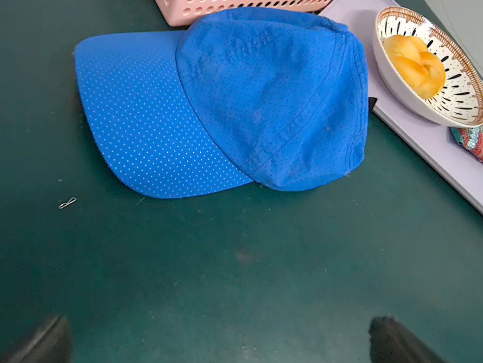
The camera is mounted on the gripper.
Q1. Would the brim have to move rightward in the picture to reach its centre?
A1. Yes

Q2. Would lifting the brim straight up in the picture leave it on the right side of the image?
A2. No

